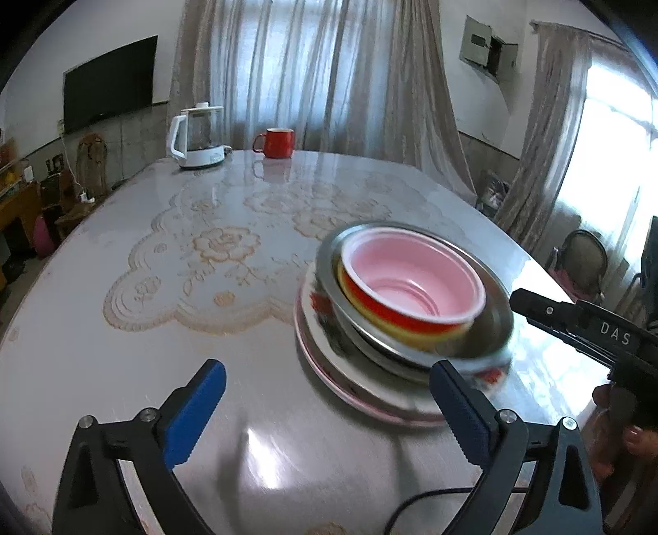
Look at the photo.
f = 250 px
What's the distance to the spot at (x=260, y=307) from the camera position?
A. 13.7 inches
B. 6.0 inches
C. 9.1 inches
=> C
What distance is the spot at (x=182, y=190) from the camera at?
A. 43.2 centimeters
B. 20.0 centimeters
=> A
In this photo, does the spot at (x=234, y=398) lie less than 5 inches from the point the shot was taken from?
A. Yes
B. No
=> B
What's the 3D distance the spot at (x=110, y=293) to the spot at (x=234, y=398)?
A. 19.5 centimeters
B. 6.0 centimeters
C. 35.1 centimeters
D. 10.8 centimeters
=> A
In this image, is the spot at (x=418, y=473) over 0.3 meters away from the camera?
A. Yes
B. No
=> B
